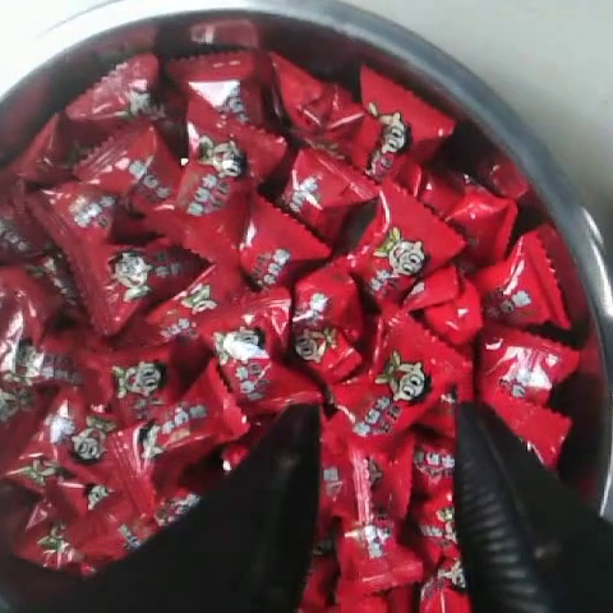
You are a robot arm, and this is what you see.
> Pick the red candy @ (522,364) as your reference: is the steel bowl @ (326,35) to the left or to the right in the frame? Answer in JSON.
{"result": "left"}
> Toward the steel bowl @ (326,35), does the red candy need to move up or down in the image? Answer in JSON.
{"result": "up"}
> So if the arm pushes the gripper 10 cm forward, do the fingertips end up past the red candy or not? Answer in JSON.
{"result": true}
